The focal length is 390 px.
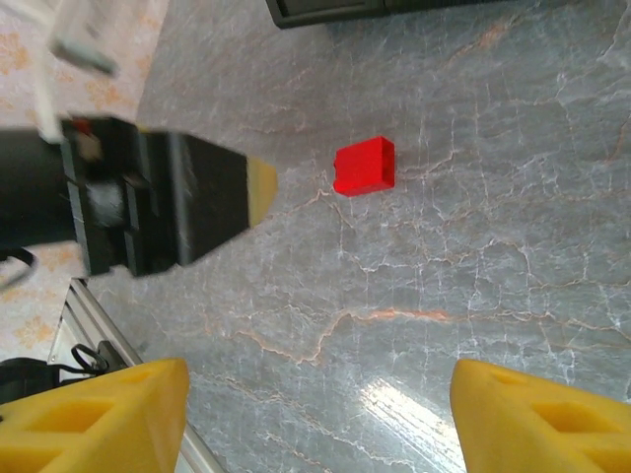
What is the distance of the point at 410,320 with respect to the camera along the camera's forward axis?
229mm

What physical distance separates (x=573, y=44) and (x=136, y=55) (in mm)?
668

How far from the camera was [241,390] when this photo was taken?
1.050ft

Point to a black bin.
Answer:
(325, 8)

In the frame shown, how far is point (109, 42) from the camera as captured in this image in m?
0.170

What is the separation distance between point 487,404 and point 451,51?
0.228 metres

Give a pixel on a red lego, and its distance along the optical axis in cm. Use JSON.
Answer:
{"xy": [365, 166], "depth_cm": 25.2}

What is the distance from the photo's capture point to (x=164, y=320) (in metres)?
0.427

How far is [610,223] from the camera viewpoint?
172 mm

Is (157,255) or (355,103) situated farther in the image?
(355,103)

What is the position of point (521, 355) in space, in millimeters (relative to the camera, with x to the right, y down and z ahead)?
(98, 59, 186)

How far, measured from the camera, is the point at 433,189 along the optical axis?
9.19 inches

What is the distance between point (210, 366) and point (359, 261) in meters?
0.189

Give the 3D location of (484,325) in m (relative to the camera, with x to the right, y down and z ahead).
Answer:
(0.086, 0.048, 0.200)

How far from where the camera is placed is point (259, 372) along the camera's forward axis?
1.010 feet

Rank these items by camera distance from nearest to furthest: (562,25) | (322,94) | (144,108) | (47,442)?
(47,442)
(562,25)
(322,94)
(144,108)

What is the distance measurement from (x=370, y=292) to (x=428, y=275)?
0.138 feet

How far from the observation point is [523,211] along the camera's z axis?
197 mm

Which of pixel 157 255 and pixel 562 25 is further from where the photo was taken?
pixel 562 25
